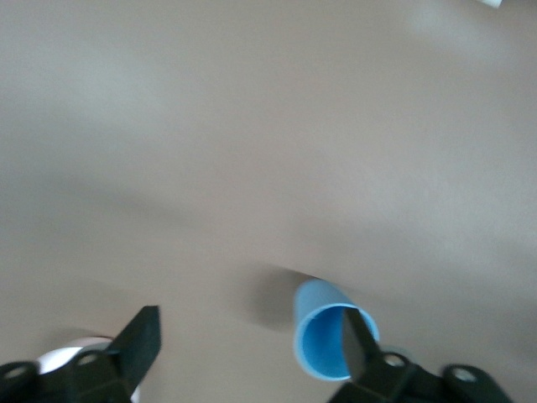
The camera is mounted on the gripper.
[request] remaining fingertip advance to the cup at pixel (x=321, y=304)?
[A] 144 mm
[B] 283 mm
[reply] [A]
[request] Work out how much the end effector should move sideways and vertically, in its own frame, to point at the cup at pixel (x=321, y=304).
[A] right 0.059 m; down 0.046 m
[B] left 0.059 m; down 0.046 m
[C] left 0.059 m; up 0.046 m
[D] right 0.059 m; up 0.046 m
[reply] [A]
